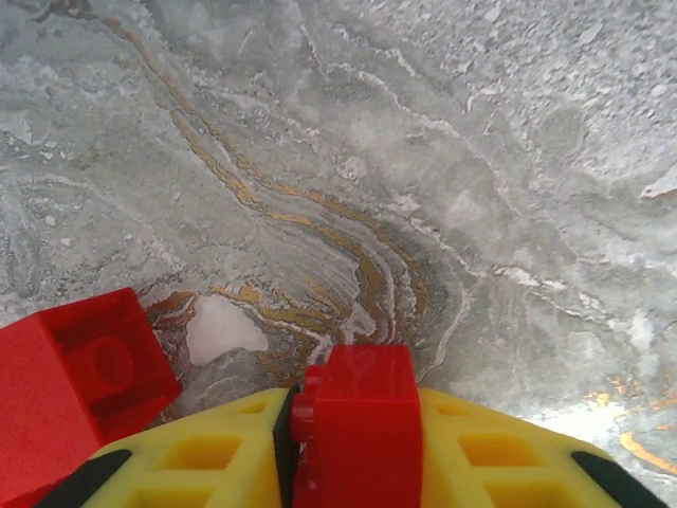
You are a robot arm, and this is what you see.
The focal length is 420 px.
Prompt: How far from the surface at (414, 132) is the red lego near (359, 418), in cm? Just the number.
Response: 6.6

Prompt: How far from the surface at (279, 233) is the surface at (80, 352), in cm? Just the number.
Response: 5.0

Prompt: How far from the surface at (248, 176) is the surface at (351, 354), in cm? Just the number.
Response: 5.1

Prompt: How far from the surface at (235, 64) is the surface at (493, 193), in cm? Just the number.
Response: 7.1

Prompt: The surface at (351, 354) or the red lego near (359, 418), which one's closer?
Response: red lego near (359, 418)

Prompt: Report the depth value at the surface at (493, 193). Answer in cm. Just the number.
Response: 10.0

